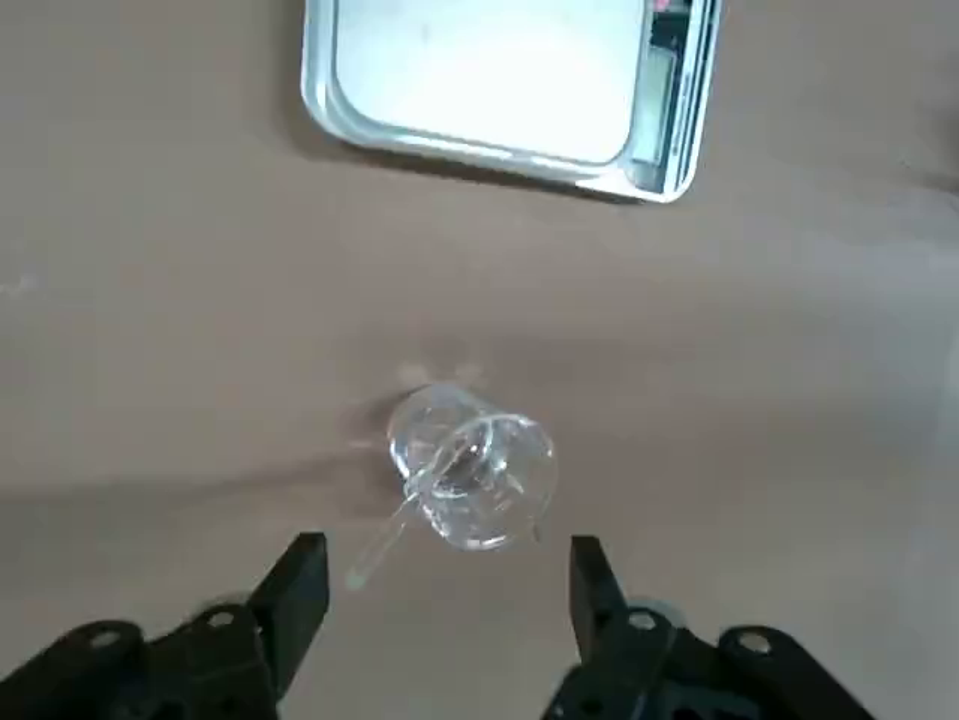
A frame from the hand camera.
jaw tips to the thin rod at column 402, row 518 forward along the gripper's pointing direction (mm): 139
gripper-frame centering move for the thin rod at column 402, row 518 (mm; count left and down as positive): (35, 45)
